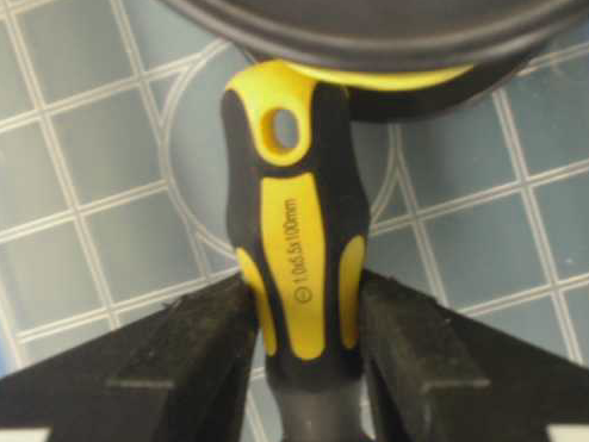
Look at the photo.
Query: How far from the camera would you say the spot at pixel 386,126 is? Reply in plain English.
Result: The spot at pixel 386,126 sits about 17.4 centimeters away.
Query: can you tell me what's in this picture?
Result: a black and yellow screwdriver handle between dark gripper fingers, over a blue-grey mat with a grid on it, with a dark rounded object at the top.
Query: How far is the spot at pixel 336,330 beyond the spot at pixel 392,1 as seen from the camera? Reply in plain English.
Result: Something like 4.5 centimeters.
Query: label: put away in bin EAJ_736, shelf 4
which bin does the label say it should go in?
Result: bin EAJ_736
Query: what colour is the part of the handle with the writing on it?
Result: yellow
Query: Tell me if the screwdriver located at 298,280 is beyond 6 centimeters from the camera.
Result: yep
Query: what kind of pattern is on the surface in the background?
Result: a grid of pale lines
Query: In this image, which is closer: the spot at pixel 467,402 or the spot at pixel 369,116? Reply in plain English.
Result: The spot at pixel 467,402, by the look of it.
